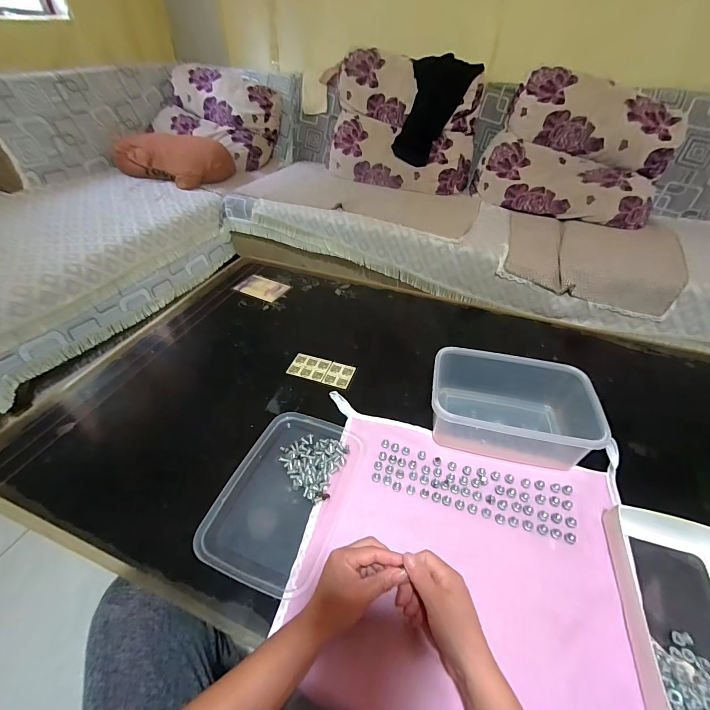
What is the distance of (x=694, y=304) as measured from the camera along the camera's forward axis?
1.117 m

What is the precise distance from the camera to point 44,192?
4.116 ft

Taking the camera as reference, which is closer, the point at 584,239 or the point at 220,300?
the point at 220,300

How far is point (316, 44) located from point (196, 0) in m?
0.615

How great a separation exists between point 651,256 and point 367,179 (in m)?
1.165

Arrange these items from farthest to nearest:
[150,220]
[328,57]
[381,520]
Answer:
1. [328,57]
2. [150,220]
3. [381,520]

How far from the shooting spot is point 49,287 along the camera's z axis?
94.6 centimetres

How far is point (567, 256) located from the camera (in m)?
1.218

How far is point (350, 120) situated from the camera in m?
1.627

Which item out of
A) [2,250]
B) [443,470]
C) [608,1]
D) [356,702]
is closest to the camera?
[356,702]

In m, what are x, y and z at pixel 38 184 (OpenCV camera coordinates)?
(-1.158, -0.626, 1.261)

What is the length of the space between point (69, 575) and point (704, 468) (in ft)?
4.775

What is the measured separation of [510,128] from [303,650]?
1.908m

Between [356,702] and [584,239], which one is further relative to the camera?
[584,239]

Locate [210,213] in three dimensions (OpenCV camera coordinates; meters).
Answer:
(-0.620, -0.605, 1.477)

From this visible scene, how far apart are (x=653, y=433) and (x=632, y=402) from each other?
93 mm

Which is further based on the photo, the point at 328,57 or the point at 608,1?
the point at 328,57

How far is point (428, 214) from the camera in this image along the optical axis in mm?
1410

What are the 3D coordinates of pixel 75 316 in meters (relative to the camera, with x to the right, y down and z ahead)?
(-0.842, -0.116, 1.039)

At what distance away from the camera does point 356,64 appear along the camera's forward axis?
1508mm

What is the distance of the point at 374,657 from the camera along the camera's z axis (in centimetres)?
35.9

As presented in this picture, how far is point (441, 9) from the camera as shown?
1.556 meters

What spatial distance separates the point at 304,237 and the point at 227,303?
0.714 m
